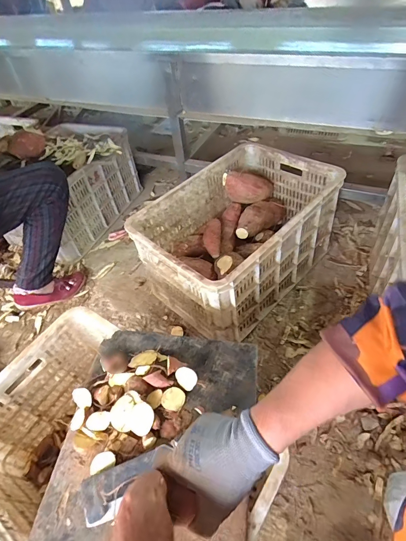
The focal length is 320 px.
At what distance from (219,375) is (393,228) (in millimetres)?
572

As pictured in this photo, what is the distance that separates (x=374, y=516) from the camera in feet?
2.135

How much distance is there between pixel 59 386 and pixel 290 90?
3.343ft

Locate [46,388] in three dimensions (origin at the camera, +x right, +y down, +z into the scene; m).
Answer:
(-0.356, 0.269, 0.732)

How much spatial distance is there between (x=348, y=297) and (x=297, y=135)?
3.227 feet

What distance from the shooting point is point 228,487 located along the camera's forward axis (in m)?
0.319

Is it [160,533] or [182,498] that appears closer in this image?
[160,533]

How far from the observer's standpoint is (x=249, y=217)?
987 mm

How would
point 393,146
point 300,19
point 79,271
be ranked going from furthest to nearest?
point 393,146 → point 300,19 → point 79,271

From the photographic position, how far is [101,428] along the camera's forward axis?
518 millimetres

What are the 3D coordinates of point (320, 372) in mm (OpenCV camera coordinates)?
(122, 106, 333)

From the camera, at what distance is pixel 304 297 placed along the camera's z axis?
0.939 metres

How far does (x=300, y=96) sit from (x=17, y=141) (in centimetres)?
92.2

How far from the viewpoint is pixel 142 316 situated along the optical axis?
3.243 ft

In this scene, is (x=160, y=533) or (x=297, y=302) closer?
(x=160, y=533)

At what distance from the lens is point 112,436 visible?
0.515 metres

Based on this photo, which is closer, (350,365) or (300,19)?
(350,365)

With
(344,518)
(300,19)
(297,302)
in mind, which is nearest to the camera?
(344,518)

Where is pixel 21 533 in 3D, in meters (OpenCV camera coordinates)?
(-0.290, 0.421, 0.513)

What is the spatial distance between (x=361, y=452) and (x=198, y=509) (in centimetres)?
55.8

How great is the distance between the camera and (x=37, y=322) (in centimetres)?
101.8

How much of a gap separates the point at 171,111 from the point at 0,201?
0.694 metres

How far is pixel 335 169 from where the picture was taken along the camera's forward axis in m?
0.875
